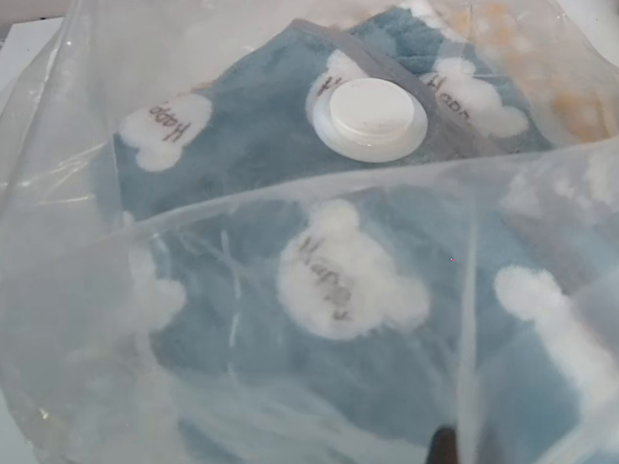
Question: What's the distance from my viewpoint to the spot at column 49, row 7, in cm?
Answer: 62.8

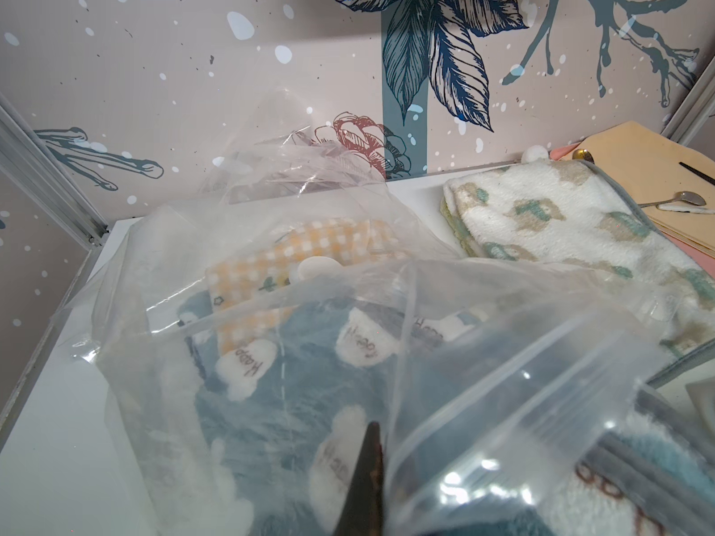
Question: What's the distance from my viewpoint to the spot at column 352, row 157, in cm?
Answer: 58.0

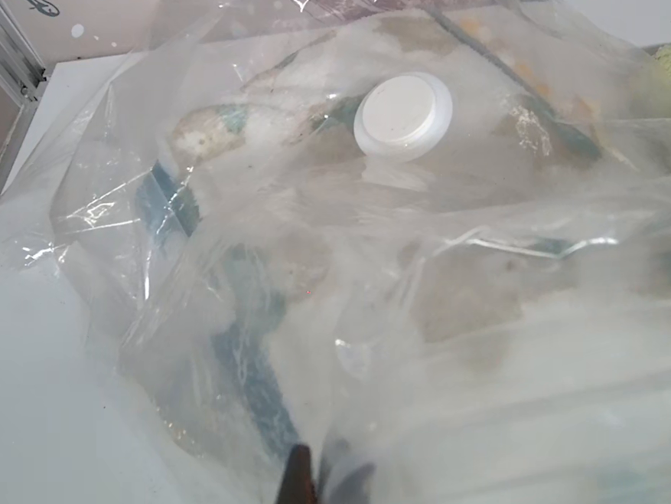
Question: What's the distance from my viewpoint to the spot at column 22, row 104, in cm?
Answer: 58.7

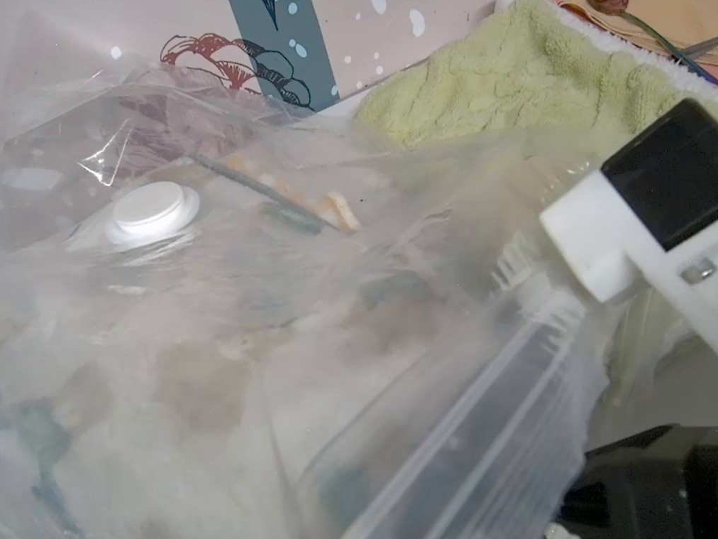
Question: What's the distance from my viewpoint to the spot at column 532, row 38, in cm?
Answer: 50.3

